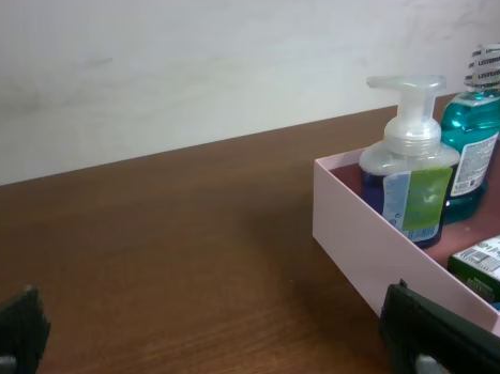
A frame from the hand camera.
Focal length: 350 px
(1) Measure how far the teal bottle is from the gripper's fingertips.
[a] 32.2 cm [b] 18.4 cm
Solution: a
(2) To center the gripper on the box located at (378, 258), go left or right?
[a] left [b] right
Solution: b
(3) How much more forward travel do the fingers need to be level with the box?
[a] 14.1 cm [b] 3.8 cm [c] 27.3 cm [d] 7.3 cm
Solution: a
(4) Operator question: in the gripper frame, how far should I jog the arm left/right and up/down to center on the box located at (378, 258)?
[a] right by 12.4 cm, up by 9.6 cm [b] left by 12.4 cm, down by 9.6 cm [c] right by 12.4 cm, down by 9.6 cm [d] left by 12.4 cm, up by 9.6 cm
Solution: c
